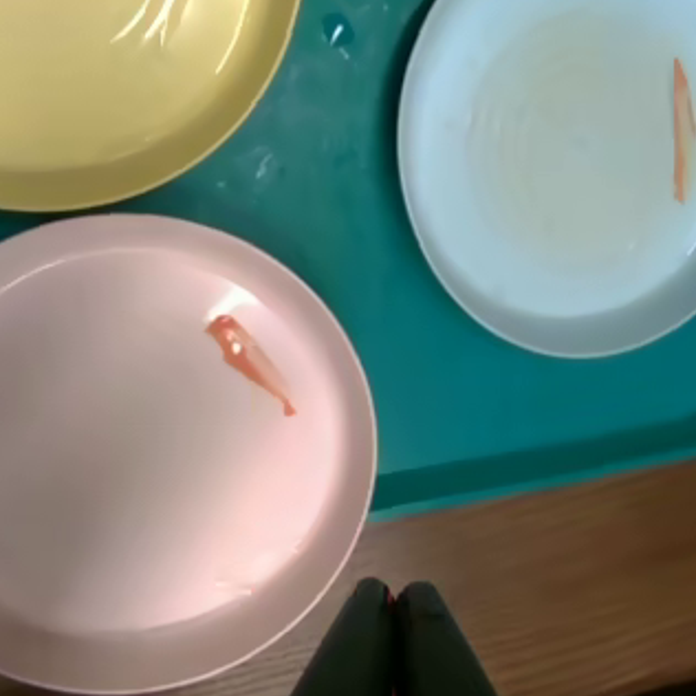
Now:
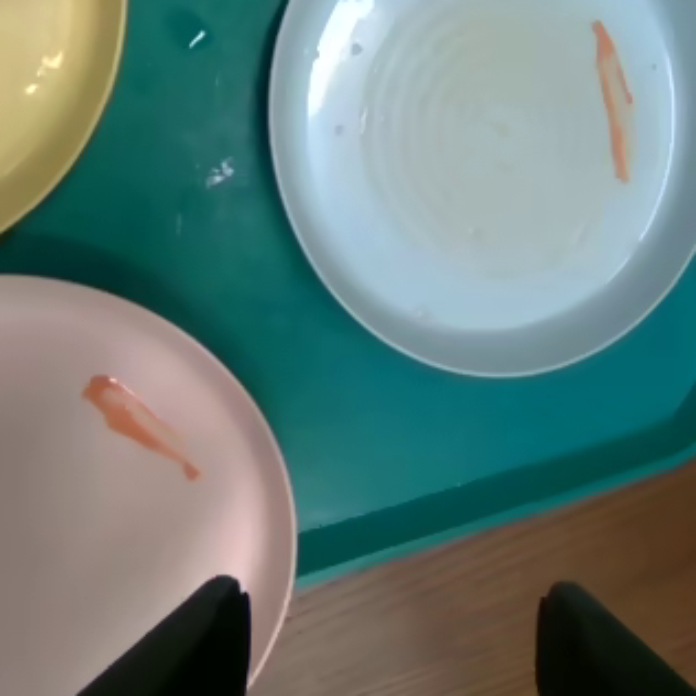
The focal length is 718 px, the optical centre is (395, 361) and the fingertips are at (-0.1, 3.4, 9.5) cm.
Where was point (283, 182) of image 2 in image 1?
[403, 164]
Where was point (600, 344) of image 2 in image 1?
[646, 339]
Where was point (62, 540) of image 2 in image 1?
[172, 455]
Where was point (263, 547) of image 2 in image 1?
[340, 484]
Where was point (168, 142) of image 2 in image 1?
[305, 123]
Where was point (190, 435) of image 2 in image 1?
[293, 376]
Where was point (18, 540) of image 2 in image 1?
[136, 450]
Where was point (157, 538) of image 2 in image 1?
[252, 462]
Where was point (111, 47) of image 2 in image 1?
[282, 30]
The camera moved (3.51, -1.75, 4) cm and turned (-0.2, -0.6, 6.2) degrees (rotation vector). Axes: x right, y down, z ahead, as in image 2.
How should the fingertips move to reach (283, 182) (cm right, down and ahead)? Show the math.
Same point in image 1: (403, 164)
Lens distortion: small
Corrected for the turn = (403, 164) rotated by (0.2, 0.6, -6.2) degrees = (389, 161)
Shift in x = 389 − 283 = 106 px
Pixels from centre = 389 − 395 = -6 px
Depth = (focal length × move right − pixels from centre × move ahead) / shift = (718 × 3.51 − (-6) × 4) / 106 = (2520.18 − (-24)) / 106 = 2544.18 / 106 = 24.0 cm
Right of the camera = (x − centre x) × depth / focal length = (283 − 395) × 24.0 / 718 = -3.7 cm
Down from the camera = (y − centre y) × depth / focal length = (182 − 361) × 24.0 / 718 = -6.0 cm
From the fingertips = (right, down, depth) − fingertips = (-3.7, -6.0, 24.0) − (-0.1, 3.4, 9.5) = (-3.6, -9.4, 14.5) cm
Between the fingers? no
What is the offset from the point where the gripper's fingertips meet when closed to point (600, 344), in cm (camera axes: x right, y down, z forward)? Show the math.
Same point in image 1: (646, 339)
Lens distortion: small
Corrected for the turn = (646, 339) rotated by (0.2, 0.6, -6.2) degrees = (650, 309)
Shift in x = 650 − 600 = 50 px
Pixels from centre = 650 − 395 = 255 px
Depth = (focal length × move right − pixels from centre × move ahead) / shift = (718 × 3.51 − 255 × 4) / 50 = (2520.18 − 1020) / 50 = 1500.18 / 50 = 30.0 cm
Right of the camera = (x − centre x) × depth / focal length = (600 − 395) × 30.0 / 718 = 8.6 cm
Down from the camera = (y − centre y) × depth / focal length = (344 − 361) × 30.0 / 718 = -0.7 cm
From the fingertips = (right, down, depth) − fingertips = (8.6, -0.7, 30.0) − (-0.1, 3.4, 9.5) = (8.7, -4.1, 20.5) cm
Between the fingers? no
